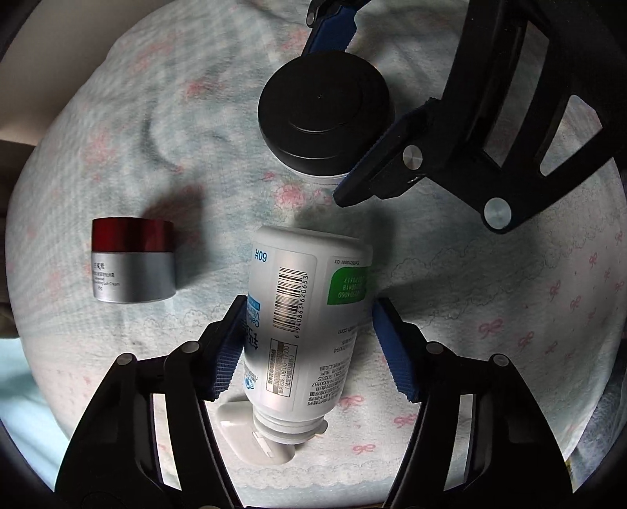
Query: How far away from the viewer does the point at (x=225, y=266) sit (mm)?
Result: approx. 121 mm
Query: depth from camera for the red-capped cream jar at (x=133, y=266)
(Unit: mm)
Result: approx. 88 mm
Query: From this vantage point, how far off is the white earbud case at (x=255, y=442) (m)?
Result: approx. 0.106 m
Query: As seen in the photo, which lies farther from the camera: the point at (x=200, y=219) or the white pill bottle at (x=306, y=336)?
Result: the point at (x=200, y=219)
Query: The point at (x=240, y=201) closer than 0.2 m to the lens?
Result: yes
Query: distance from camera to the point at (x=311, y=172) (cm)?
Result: approx. 8.6 cm
